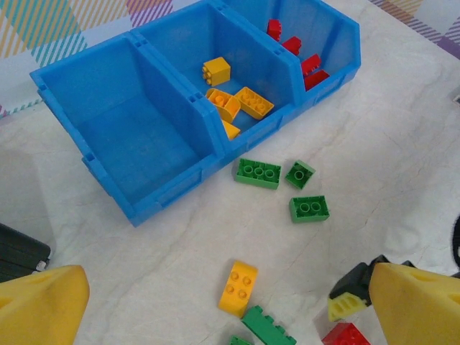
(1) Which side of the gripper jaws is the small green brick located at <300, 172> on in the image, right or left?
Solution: right
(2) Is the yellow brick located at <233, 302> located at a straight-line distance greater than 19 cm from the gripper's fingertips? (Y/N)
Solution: Y
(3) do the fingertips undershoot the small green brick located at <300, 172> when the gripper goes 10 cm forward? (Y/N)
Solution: Y
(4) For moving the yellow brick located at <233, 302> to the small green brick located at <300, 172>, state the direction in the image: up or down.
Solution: up
